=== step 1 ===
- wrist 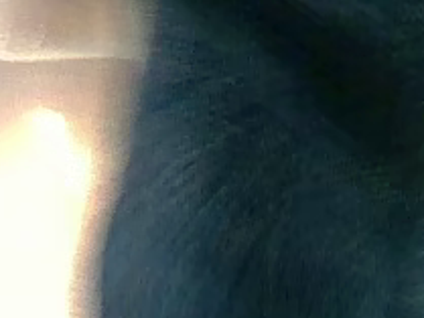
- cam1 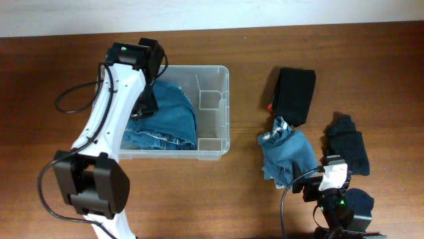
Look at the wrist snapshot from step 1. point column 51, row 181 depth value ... 12.0 inches
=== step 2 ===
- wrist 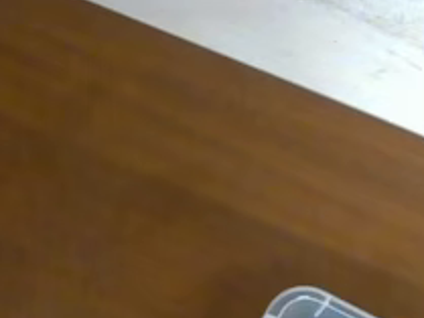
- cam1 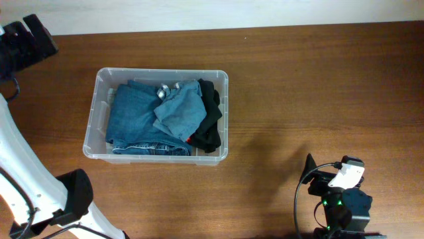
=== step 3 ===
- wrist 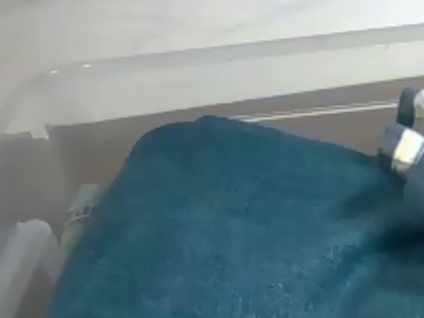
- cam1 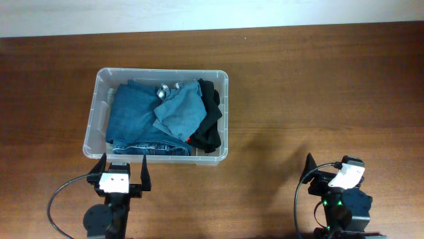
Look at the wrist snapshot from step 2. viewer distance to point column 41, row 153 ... 24.0 inches
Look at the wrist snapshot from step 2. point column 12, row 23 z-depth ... 26.5 inches
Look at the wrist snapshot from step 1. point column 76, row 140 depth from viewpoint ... 11.5 inches
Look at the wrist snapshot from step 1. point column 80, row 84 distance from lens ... 11.3 inches
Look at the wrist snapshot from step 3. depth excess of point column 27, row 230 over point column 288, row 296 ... 2.3 inches
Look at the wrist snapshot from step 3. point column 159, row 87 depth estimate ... 13.8 inches
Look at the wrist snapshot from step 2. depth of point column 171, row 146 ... 24.4 inches
